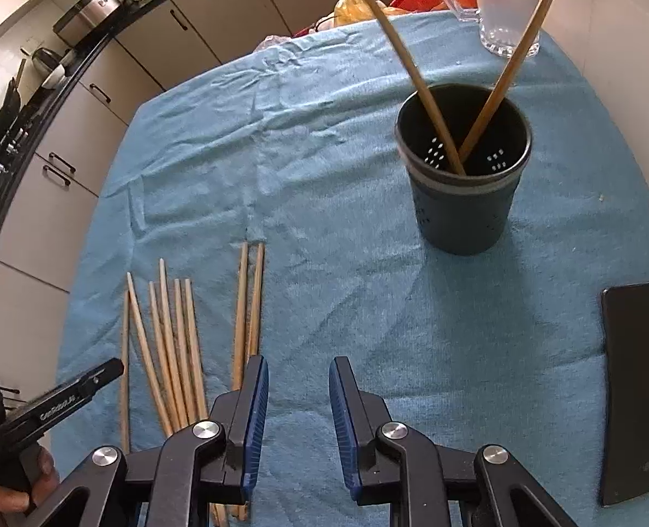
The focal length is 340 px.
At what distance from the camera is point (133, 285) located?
0.338 m

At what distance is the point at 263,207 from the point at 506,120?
0.229 metres

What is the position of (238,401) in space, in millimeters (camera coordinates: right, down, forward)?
(-25, 40, 89)

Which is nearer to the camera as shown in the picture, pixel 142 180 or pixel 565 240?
pixel 565 240

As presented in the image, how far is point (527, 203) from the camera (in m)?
0.238

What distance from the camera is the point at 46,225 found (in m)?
0.810

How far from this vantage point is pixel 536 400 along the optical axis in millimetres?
182

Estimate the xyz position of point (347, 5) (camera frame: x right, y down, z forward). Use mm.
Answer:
(66, -588, 593)

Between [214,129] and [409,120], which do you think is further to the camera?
[214,129]

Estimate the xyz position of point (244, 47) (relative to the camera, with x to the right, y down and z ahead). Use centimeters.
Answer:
(-34.3, -99.7, 127.1)

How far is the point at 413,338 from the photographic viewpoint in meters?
0.229

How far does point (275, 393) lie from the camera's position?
243 mm

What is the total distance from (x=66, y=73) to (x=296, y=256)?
1585mm

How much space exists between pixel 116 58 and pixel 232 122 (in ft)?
4.349

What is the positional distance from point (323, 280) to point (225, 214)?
135 mm

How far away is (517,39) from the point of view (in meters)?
0.284

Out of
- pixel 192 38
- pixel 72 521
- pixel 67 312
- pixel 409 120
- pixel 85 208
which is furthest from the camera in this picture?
pixel 192 38

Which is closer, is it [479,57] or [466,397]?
[466,397]

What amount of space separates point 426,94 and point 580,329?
19.4cm

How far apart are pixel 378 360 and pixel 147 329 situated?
0.234 metres

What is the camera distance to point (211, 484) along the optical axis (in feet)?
0.196

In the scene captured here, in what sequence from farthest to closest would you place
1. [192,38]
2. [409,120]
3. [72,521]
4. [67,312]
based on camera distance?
[192,38]
[67,312]
[409,120]
[72,521]

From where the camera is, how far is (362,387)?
0.226 meters
